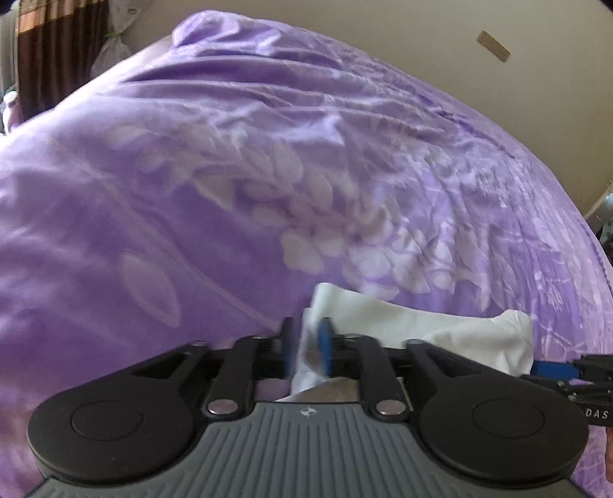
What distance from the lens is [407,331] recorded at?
0.16 meters

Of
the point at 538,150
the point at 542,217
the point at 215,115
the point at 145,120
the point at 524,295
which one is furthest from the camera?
the point at 538,150

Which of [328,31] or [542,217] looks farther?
[328,31]

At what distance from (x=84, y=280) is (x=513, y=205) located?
630 mm

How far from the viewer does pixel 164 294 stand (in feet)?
0.45

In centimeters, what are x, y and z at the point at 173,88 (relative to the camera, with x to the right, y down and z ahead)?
(-13.6, -16.6, 22.1)

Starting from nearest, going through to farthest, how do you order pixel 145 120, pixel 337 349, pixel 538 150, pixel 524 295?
pixel 337 349 < pixel 145 120 < pixel 524 295 < pixel 538 150

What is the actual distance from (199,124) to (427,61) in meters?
1.57

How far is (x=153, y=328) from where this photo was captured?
0.13 metres

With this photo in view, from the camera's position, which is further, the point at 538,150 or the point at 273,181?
the point at 538,150

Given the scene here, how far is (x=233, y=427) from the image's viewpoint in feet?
0.17

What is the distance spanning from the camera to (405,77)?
69.5 centimetres

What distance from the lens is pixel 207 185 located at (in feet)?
0.58

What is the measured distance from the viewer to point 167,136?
0.17 meters

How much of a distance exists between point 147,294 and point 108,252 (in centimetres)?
3.3

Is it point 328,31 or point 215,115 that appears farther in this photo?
point 328,31

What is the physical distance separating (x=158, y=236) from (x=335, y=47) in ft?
2.35

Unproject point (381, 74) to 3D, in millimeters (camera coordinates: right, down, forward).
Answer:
(180, -463, 596)

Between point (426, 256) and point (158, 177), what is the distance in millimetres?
229

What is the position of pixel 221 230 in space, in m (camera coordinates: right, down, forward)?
(-0.057, -0.016, 0.174)

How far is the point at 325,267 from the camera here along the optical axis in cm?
20.3

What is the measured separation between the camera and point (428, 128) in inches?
18.91

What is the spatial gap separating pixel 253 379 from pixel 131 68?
676 mm
